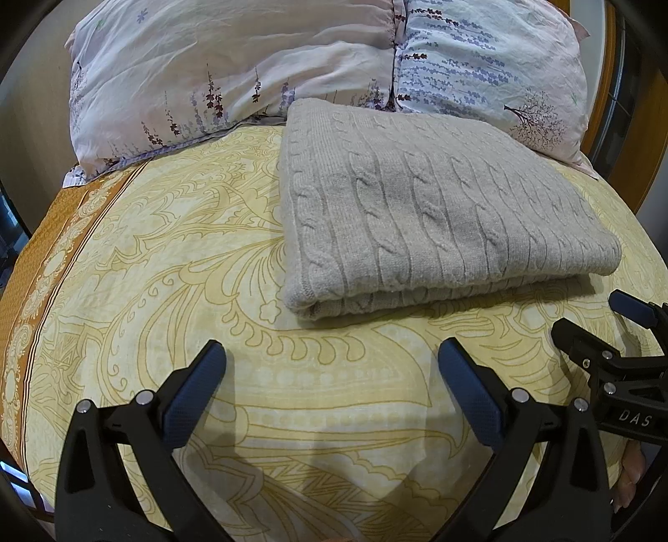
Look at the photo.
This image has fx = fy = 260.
Judge whether the point at column 351, row 366 lies more than 0.3 m away from the camera.
no

Say whether the point at column 290, row 447 is located less than 0.2 m from the camera that shot this.
yes

Do you have the yellow patterned bedsheet in sight?
yes

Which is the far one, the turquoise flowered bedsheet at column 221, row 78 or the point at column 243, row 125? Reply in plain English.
I can't see the turquoise flowered bedsheet here.

